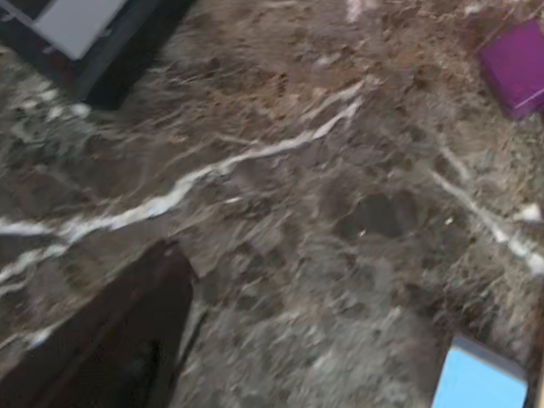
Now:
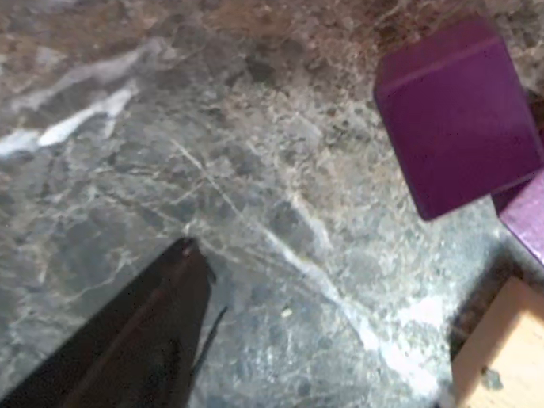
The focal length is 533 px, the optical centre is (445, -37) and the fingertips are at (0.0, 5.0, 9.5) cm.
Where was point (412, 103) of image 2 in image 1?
[495, 64]
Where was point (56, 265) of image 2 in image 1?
[322, 206]
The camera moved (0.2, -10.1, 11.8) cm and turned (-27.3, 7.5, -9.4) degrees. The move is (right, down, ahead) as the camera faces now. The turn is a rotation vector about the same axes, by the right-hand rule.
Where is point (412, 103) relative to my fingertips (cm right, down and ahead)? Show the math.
Same point in image 1: (495, 64)
Lens distortion: small
Without the rotation = (495, 64) rotated by (27.3, -7.5, 9.4) degrees = (428, -194)
Parallax in y = -194 - 103 = -297 px
Pixels from centre = -194 - (-37) = -157 px
Depth = (focal length * move down - pixels from centre * move ahead) / parallax = (533 * (-10.1) - (-157) * 11.8) / (-297) = (-5383.3 - (-1852.6)) / (-297) = -3530.7 / (-297) = 11.9 cm
Right of the camera: about -0.7 cm
Down from the camera: about 2.9 cm
From the fingertips = (right, down, depth) - fingertips = (-0.7, 2.9, 11.9) - (0.0, 5.0, 9.5) = (-0.7, -2.1, 2.4) cm
Between the fingers? no
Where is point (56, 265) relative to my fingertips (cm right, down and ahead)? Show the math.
Same point in image 1: (322, 206)
Lens distortion: small
Without the rotation = (322, 206) rotated by (27.3, -7.5, 9.4) degrees = (242, -86)
Parallax in y = -86 - 265 = -351 px
Pixels from centre = -86 - (-37) = -49 px
Depth = (focal length * move down - pixels from centre * move ahead) / parallax = (533 * (-10.1) - (-49) * 11.8) / (-351) = (-5383.3 - (-578.2)) / (-351) = -4805.1 / (-351) = 13.7 cm
Right of the camera: about -10.0 cm
Down from the camera: about 7.3 cm
From the fingertips = (right, down, depth) - fingertips = (-10.0, 7.3, 13.7) - (0.0, 5.0, 9.5) = (-10.0, 2.3, 4.2) cm
Between the fingers? no
